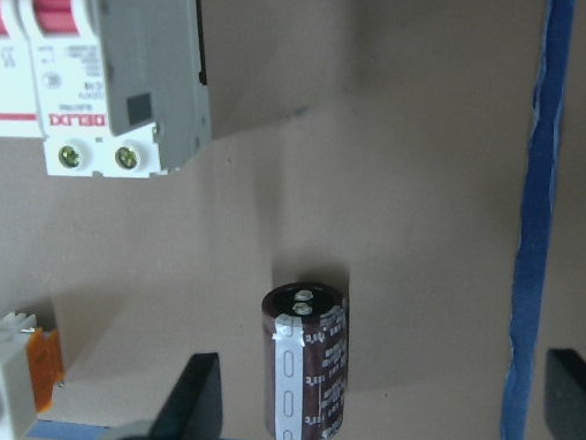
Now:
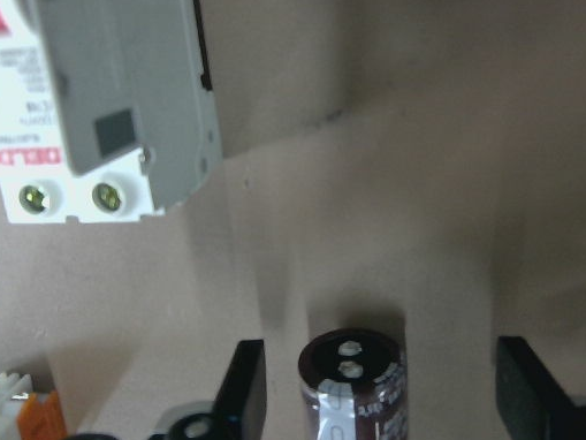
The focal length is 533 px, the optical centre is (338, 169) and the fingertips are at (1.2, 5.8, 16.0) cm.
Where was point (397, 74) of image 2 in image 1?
[351, 82]
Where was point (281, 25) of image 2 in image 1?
[264, 38]
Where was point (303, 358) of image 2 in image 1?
[266, 300]
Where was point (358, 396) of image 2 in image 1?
[306, 326]
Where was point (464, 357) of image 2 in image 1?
[394, 309]
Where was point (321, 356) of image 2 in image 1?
[280, 300]
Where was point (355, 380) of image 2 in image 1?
[305, 316]
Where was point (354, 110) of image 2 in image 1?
[317, 107]
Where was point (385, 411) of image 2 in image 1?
[326, 341]
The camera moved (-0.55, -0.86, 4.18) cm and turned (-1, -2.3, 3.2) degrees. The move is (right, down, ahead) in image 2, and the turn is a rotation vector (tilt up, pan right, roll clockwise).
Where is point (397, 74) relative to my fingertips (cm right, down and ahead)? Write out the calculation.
In image 1: (351, 82)
Lens distortion: small
Corrected for the turn = (351, 82) rotated by (1, 2.3, -3.2) degrees = (367, 71)
Parallax in x = 367 - 397 = -30 px
Pixels from centre = 367 - 338 = 29 px
Depth = (focal length · move right - pixels from centre · move ahead) / parallax = (533 · (-0.55) - 29 · 4.18) / (-30) = (-293.15 - 121.22) / (-30) = -414.37 / (-30) = 13.8 cm
Right of the camera = (x - centre x) · depth / focal length = (397 - 338) · 13.8 / 533 = 1.5 cm
Down from the camera = (y - centre y) · depth / focal length = (74 - 169) · 13.8 / 533 = -2.5 cm
Offset = (right, down, depth) - fingertips = (1.5, -2.5, 13.8) - (1.2, 5.8, 16.0) = (0.3, -8.3, -2.2) cm
Is that point where the fingertips would close? no
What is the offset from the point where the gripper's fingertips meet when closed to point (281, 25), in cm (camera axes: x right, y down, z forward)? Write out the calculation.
In image 1: (264, 38)
Lens distortion: small
Corrected for the turn = (264, 38) rotated by (1, 2.3, -3.2) degrees = (278, 33)
Parallax in y = 33 - 25 = 8 px, too small to triangulate
Estimated depth ≈ 14.1 cm
Right of the camera = (x - centre x) · depth / focal length = (281 - 338) · 14.1 / 533 = -1.5 cm
Down from the camera = (y - centre y) · depth / focal length = (25 - 169) · 14.1 / 533 = -3.8 cm
Offset = (right, down, depth) - fingertips = (-1.5, -3.8, 14.1) - (1.2, 5.8, 16.0) = (-2.7, -9.6, -1.9) cm
Is that point where the fingertips would close? no
